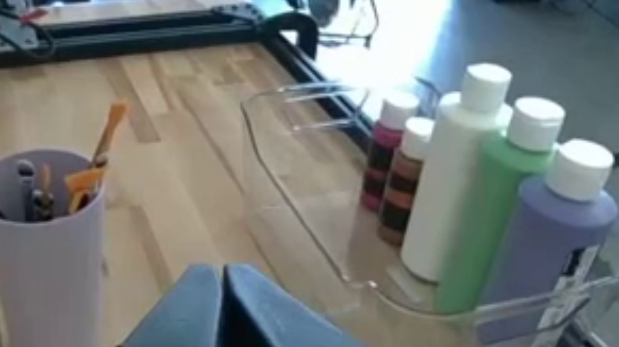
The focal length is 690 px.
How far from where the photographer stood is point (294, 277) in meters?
0.53

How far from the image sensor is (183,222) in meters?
0.56

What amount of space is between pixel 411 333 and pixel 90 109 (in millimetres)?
400

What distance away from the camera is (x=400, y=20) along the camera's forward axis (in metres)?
3.20

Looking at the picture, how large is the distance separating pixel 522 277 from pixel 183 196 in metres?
0.29

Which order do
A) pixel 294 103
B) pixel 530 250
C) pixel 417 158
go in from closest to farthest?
pixel 530 250, pixel 417 158, pixel 294 103

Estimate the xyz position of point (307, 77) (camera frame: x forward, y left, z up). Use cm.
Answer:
(79.9, 0.6, 10.9)

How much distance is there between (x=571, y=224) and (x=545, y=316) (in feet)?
0.21

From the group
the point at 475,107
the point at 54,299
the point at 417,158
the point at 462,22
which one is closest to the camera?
the point at 54,299

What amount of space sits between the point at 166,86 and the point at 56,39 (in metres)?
0.17

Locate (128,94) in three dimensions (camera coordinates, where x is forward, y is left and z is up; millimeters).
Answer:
(735, 198, 87)

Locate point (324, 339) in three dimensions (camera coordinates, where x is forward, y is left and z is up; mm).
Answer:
(79, -1, -19)

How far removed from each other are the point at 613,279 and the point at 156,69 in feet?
1.76

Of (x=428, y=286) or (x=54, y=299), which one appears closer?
(x=54, y=299)

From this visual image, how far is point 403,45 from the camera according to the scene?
2.96 metres

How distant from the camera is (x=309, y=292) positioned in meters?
0.52

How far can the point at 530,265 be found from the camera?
16.37 inches

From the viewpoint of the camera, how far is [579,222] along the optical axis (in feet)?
1.29

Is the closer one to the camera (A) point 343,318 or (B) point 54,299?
(B) point 54,299

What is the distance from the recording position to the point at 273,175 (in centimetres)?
60.3

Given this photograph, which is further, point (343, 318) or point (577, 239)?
point (343, 318)

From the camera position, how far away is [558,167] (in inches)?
15.71

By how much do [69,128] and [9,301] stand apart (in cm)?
31.4
